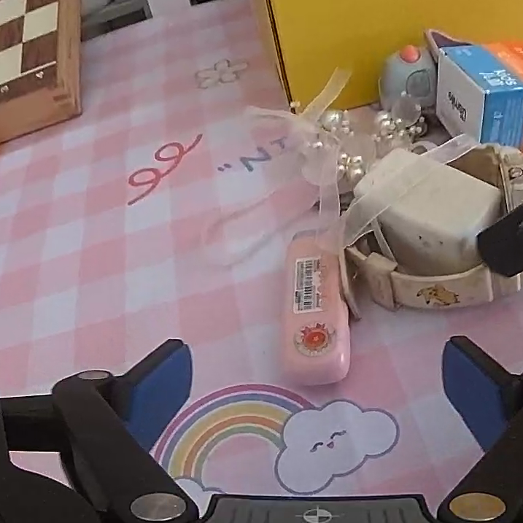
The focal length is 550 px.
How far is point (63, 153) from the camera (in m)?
0.340
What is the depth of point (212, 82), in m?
0.374
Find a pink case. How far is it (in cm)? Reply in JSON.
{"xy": [316, 336], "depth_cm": 19.0}
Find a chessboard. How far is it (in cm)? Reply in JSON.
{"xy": [0, 76], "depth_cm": 33.8}
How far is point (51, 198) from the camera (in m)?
0.307
